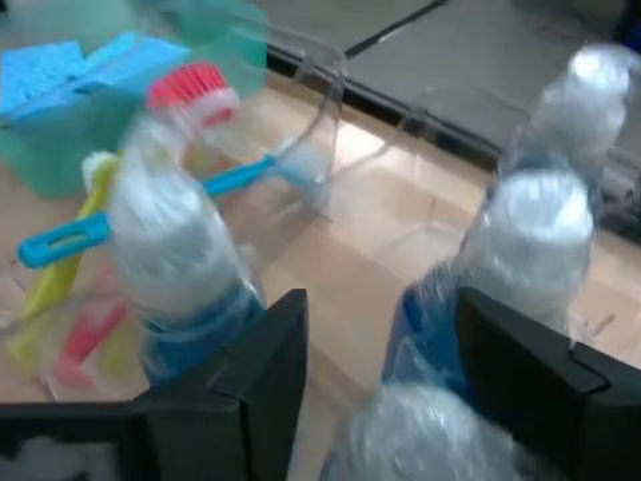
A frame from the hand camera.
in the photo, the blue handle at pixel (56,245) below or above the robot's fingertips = above
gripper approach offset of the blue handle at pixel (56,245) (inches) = 4.3
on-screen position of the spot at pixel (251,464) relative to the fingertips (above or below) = below
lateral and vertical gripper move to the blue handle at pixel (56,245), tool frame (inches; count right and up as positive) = (-6.3, -1.0)
